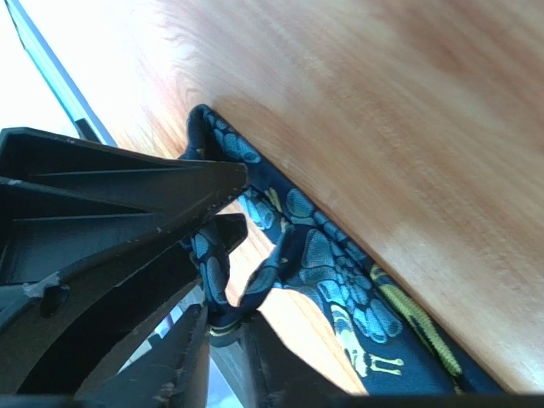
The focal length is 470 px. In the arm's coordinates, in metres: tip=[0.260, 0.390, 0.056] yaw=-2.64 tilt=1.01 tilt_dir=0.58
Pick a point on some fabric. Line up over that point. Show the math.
Fabric: at (408, 360)
Spot straight below the gripper: (311, 264)
Error right in the picture ≈ 0.044 m
Error up in the picture ≈ 0.002 m
Picture right, in the arm's axes = (cos(yaw), sin(yaw)) = (cos(-2.64), sin(-2.64)) = (-0.877, -0.481)
Picture up, in the arm's axes = (-sin(yaw), cos(yaw)) = (0.481, -0.877)
Move = error right * picture right + error up * picture up = 0.044 * (-0.877, -0.481) + 0.002 * (0.481, -0.877) = (-0.038, -0.023) m
Target = tip + move = (0.260, 0.390) + (-0.038, -0.023) = (0.222, 0.367) m
Length of the move = sqrt((-0.038)^2 + (-0.023)^2) = 0.044 m
Already lined up (within 0.02 m)? 0.044 >= 0.02, so no
